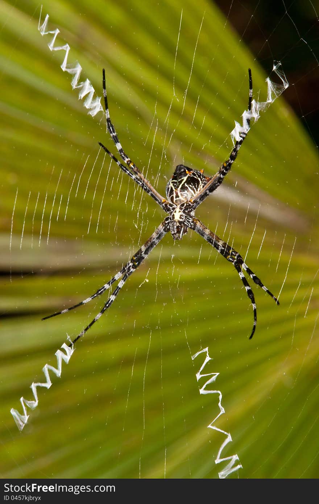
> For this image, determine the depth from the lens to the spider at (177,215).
Its depth is about 3.9 in.
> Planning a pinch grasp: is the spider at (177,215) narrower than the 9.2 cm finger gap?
yes
